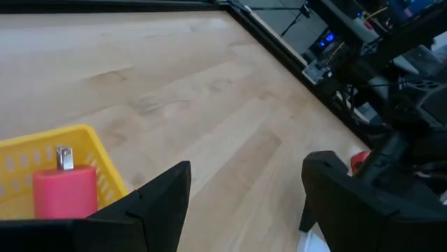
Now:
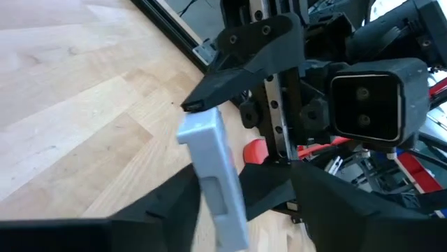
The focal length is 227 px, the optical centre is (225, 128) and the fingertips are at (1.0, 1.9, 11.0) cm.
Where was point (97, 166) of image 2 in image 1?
[253, 159]
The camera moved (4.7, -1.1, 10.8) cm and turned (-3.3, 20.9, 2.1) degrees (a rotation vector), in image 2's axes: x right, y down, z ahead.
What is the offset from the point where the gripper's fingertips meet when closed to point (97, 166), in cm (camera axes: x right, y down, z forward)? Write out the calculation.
In image 1: (253, 159)
Lens distortion: small
Without the rotation = (253, 159) rotated by (3.3, -20.9, -2.1) degrees = (170, 147)
Parallax in x = 170 - 97 = 73 px
Pixels from centre = 170 - 225 = -55 px
Depth = (focal length · move right - pixels from centre · move ahead) / parallax = (227 · 4.7 - (-55) · 10.8) / 73 = (1066.9 - (-594)) / 73 = 1660.9 / 73 = 22.8 cm
Right of the camera = (x - centre x) · depth / focal length = (97 - 225) · 22.8 / 227 = -12.9 cm
Down from the camera = (y - centre y) · depth / focal length = (166 - 128) · 22.8 / 227 = 3.8 cm
From the fingertips = (right, down, depth) - fingertips = (-12.9, 3.8, 22.8) - (1.0, 1.9, 11.0) = (-13.9, 1.9, 11.8) cm
Between the fingers? no
